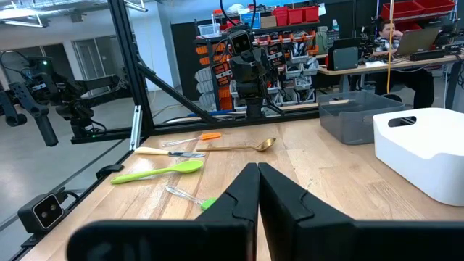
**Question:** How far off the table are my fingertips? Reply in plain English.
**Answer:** The tool tip's height over the table is 0.190m.

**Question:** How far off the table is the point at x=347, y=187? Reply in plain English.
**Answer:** Relative to the table, the height of the point at x=347, y=187 is 0.000m.

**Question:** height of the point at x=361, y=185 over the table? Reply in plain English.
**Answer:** Relative to the table, the height of the point at x=361, y=185 is 0.000m.

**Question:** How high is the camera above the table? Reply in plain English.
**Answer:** The camera is 0.247m above the table.

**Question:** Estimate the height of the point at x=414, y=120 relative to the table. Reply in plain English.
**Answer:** Measured up from the table, the point at x=414, y=120 is at 0.064m.

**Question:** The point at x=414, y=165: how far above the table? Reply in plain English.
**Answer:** The point at x=414, y=165 is 0.041m above the table.

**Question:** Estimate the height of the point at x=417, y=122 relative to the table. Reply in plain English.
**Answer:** Relative to the table, the height of the point at x=417, y=122 is 0.062m.

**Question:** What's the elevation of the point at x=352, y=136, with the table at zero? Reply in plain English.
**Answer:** The point at x=352, y=136 is 0.020m above the table.

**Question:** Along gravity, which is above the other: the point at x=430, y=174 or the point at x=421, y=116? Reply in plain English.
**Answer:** Of the point at x=430, y=174 and the point at x=421, y=116, the point at x=421, y=116 is higher.

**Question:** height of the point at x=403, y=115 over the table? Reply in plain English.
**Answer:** Relative to the table, the height of the point at x=403, y=115 is 0.077m.

